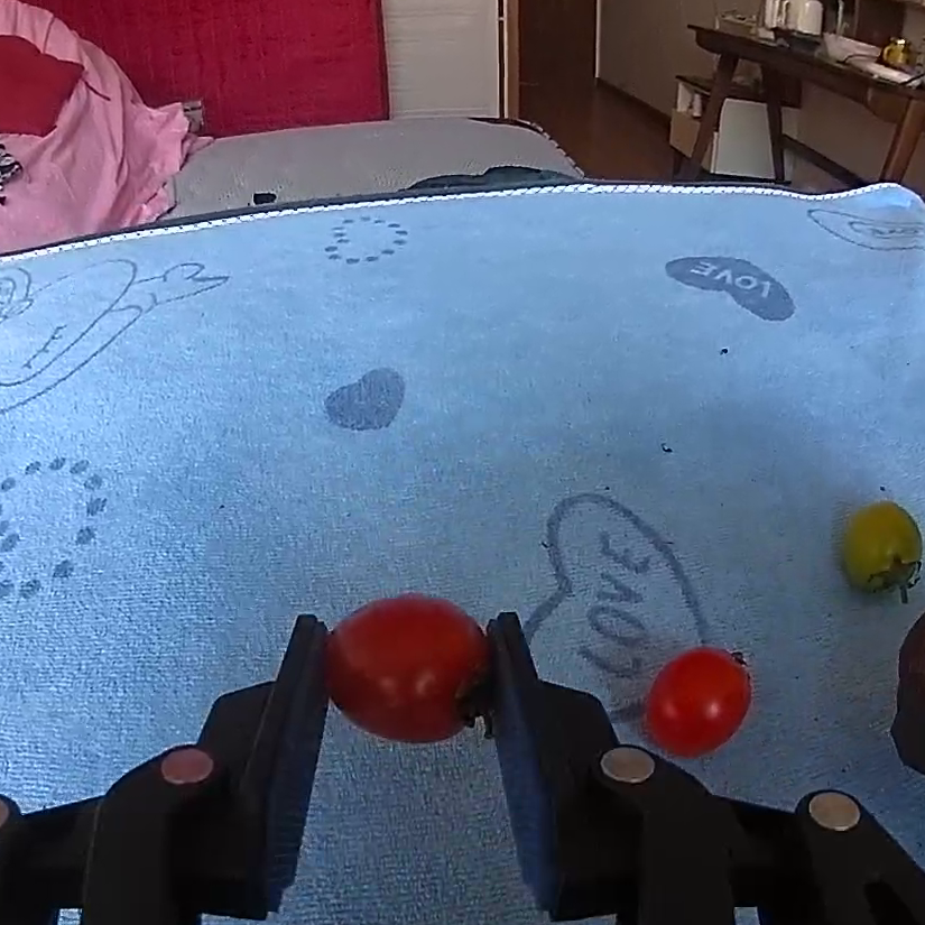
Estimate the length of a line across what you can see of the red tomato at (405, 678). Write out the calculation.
Actual size ≈ 2.5 cm
Endpoints: (405, 595), (405, 740)
Apparent size = 740 − 595 = 145 px
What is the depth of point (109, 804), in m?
0.07
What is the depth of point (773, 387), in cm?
26.4
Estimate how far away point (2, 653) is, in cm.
17.7
